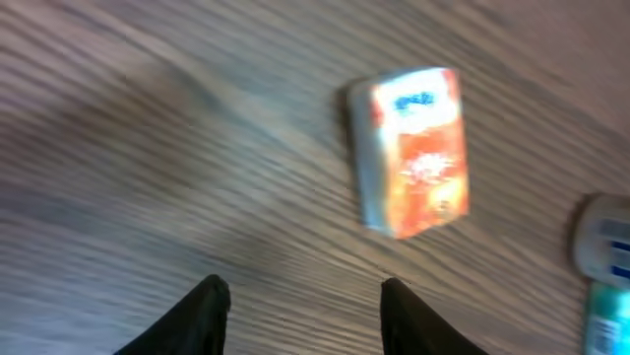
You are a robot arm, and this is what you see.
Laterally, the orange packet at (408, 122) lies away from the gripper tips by 44 mm right.
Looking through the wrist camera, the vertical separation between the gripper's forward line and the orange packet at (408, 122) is 32 mm up.
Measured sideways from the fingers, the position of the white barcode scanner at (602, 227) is 199 mm right.
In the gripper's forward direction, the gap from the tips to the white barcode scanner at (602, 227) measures 113 mm.
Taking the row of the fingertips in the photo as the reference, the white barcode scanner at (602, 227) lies above it.
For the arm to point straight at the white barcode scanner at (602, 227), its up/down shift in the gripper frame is 51 mm down.
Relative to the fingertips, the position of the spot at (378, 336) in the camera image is lower.
